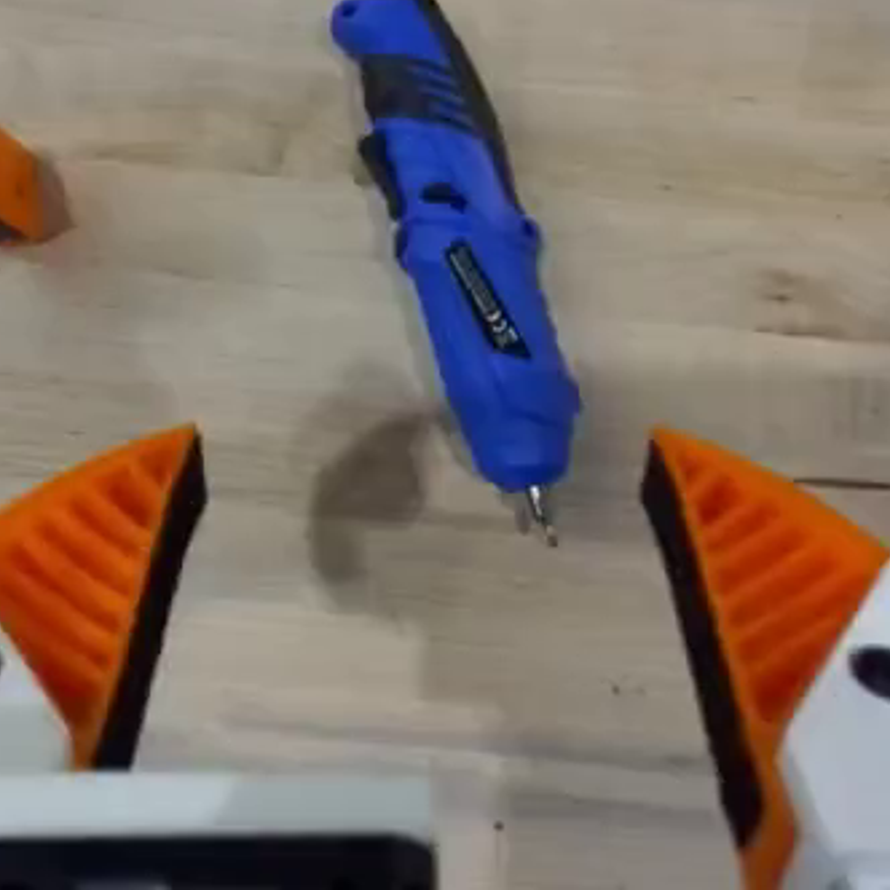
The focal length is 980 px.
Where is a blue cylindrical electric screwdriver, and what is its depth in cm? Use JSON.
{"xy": [435, 162], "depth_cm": 37.1}
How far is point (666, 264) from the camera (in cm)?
40.6
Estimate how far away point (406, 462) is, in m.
0.40
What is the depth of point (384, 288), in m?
0.41
